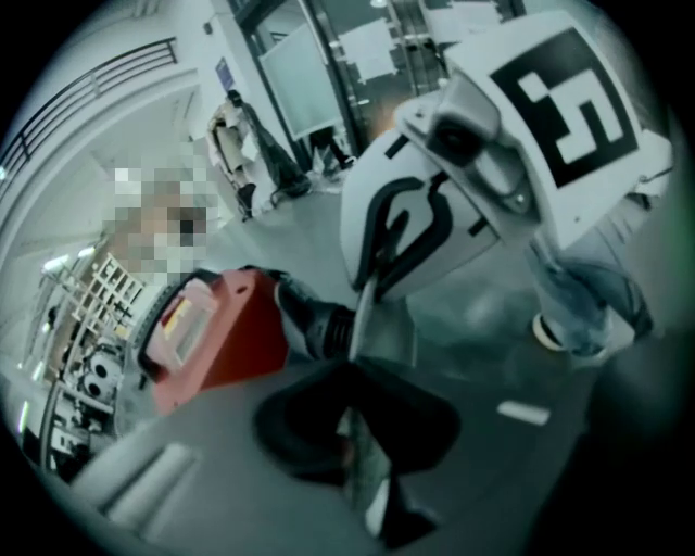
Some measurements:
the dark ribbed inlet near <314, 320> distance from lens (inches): 6
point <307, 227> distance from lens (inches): 48
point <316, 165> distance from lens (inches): 56
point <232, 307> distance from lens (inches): 5
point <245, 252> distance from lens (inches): 51
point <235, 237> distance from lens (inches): 66
